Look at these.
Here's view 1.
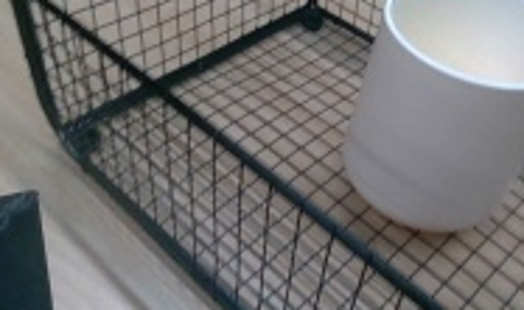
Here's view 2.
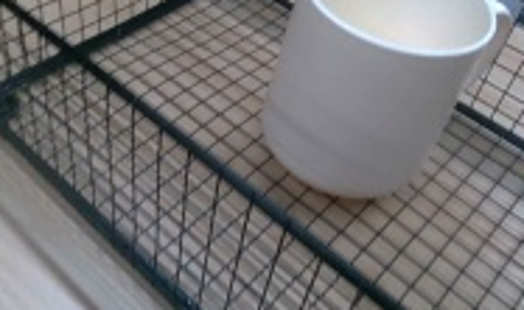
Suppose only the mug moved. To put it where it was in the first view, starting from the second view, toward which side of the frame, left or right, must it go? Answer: right
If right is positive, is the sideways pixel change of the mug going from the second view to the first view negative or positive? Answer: positive
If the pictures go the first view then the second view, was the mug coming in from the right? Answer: yes
